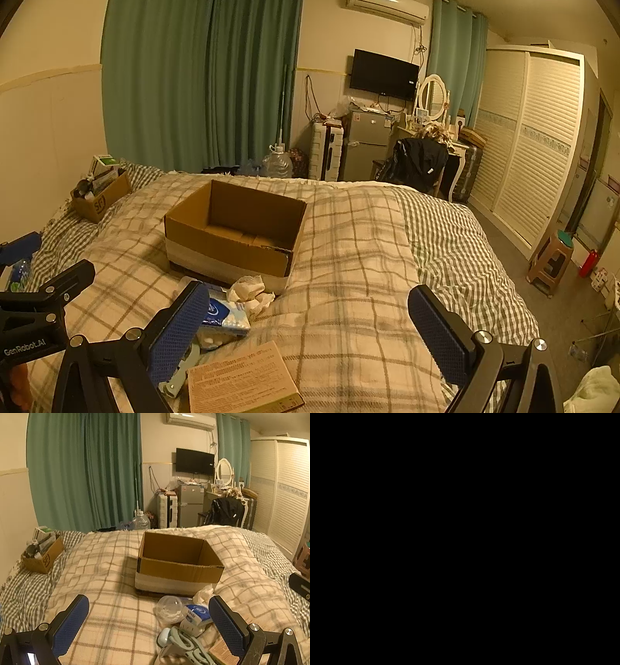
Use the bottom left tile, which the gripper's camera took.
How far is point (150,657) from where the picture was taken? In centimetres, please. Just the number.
18.2
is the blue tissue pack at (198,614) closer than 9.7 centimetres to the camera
No
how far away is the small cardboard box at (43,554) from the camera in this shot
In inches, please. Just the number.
20.4
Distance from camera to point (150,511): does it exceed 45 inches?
Yes
